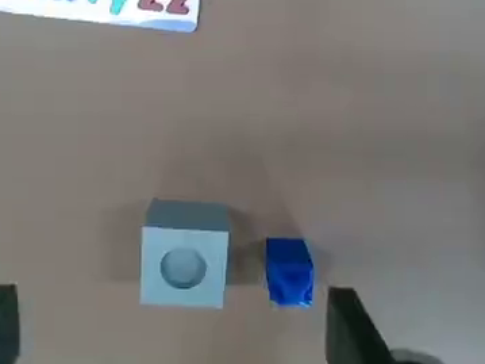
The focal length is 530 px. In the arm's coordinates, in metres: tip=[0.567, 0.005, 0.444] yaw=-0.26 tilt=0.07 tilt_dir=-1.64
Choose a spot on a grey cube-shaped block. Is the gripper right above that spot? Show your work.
Grey cube-shaped block: at (184, 236)
Going straight down, the gripper lands at: (198, 94)
Error right in the picture ≈ -0.015 m
Error up in the picture ≈ -0.139 m
Picture right, in the arm's axes = (cos(yaw), sin(yaw)) = (cos(-0.26), sin(-0.26)) = (0.966, -0.257)
Picture up, in the arm's axes = (-sin(yaw), cos(yaw)) = (0.257, 0.966)
Move = error right × picture right + error up × picture up = -0.015 × (0.966, -0.257) + (-0.139) × (0.257, 0.966) = (-0.050, -0.130) m
Target = tip + move = (0.567, 0.005) + (-0.050, -0.130) = (0.517, -0.125) m
Length of the move = √((-0.050)² + (-0.130)²) = 0.139 m
Lined up (within 0.02 m)? 0.139 ≥ 0.02, so no
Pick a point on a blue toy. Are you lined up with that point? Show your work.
Blue toy: at (289, 274)
Going straight down, the gripper lands at: (198, 94)
Error right in the picture ≈ 0.098 m
Error up in the picture ≈ -0.186 m
Picture right, in the arm's axes = (cos(yaw), sin(yaw)) = (cos(-0.26), sin(-0.26)) = (0.966, -0.257)
Picture up, in the arm's axes = (-sin(yaw), cos(yaw)) = (0.257, 0.966)
Move = error right × picture right + error up × picture up = 0.098 × (0.966, -0.257) + (-0.186) × (0.257, 0.966) = (0.047, -0.205) m
Target = tip + move = (0.567, 0.005) + (0.047, -0.205) = (0.614, -0.200) m
Length of the move = √(0.047² + (-0.205)²) = 0.210 m
Lined up (within 0.02 m)? 0.210 ≥ 0.02, so no
